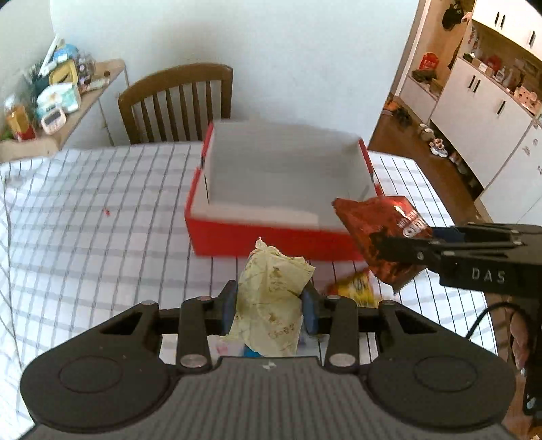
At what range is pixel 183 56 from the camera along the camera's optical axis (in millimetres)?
863

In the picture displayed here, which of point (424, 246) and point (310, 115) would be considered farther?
point (310, 115)

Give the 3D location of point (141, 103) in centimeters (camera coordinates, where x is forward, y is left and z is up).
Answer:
(75.8, 45.7, 44.1)

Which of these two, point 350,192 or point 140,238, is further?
point 350,192

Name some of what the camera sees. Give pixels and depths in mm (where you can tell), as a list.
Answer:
- Oreo packet (379, 230)
- open red box (271, 237)
- wooden chair (189, 76): 797 mm
- cluttered side shelf (58, 98)
- pale yellow snack packet (271, 291): 136 mm
- yellow-orange snack packet (356, 288): 315 mm

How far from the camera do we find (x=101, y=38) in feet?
2.222

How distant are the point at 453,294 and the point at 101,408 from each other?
53.3cm

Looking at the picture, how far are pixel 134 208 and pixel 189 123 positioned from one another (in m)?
0.689

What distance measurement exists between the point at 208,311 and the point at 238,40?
3.620 feet

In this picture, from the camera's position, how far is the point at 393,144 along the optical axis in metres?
2.034

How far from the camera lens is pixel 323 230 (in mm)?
309

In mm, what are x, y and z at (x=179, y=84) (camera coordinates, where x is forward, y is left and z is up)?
(800, 331, 528)

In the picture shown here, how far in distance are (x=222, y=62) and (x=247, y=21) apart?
218mm

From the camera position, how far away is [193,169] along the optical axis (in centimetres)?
49.5

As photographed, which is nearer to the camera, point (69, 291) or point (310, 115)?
point (69, 291)

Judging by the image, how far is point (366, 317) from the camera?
0.090 metres

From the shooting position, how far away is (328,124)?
1.272m

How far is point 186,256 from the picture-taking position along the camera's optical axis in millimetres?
384
